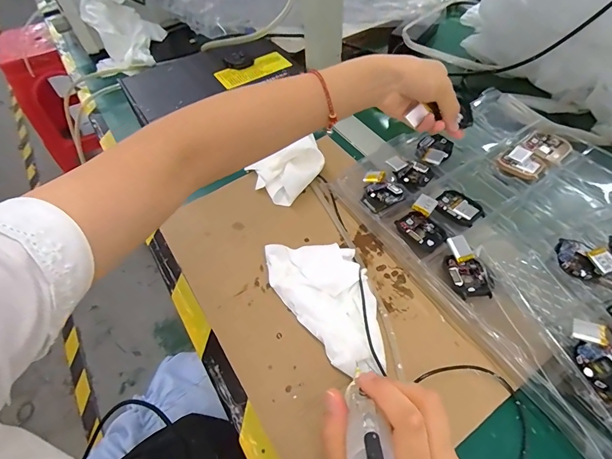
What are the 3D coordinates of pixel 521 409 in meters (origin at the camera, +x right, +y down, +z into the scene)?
(0.185, 0.154, 0.299)

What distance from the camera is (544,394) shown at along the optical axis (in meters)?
0.29

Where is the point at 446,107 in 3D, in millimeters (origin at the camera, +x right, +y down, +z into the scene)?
(147, -127, 365)

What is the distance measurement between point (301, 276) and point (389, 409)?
0.17 metres

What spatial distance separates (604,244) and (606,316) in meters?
0.08

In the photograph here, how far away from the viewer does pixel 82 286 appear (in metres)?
0.21

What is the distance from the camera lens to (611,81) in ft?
1.53

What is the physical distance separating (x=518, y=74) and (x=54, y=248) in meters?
0.65

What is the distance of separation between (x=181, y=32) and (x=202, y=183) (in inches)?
19.45

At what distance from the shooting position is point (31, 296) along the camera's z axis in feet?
0.57

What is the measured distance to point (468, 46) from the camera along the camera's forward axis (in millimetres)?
609

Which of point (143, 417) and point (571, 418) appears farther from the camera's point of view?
point (143, 417)

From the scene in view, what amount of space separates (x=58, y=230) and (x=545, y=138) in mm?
532

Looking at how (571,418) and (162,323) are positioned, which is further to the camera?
(162,323)

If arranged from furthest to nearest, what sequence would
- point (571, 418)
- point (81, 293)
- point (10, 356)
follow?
point (571, 418), point (81, 293), point (10, 356)

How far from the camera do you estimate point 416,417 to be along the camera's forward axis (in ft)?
0.64

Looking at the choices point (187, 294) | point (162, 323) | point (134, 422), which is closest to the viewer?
point (187, 294)

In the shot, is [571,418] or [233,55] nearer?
[571,418]

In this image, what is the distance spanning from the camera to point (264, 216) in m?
0.43

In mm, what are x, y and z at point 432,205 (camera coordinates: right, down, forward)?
(140, -27, 387)

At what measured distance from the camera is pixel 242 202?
0.44m

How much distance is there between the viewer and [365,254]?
1.282ft

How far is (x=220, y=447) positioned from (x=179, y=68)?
0.55m
